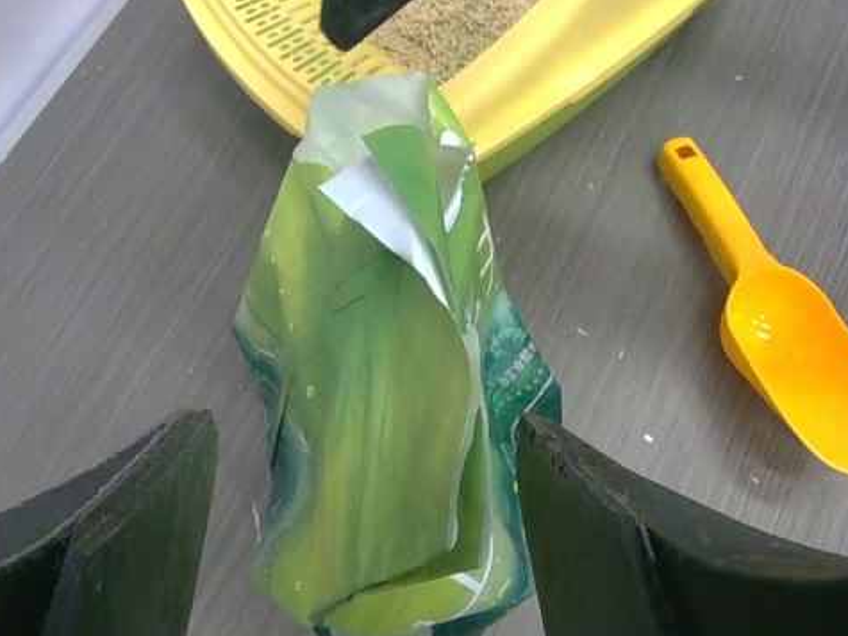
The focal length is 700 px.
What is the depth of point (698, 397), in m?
0.418
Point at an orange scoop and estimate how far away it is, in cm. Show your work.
Location: (784, 336)
Endpoints: (726, 347), (805, 278)
Size in the image = sqrt((805 - 726)**2 + (347 - 278)**2) = 105 px
Actual size ~ 5.6 cm
Depth = focal length * actual size / size in the image = 700 * 5.6 / 105 = 37.3 cm
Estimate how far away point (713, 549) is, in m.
0.072
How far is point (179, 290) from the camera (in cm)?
48.5
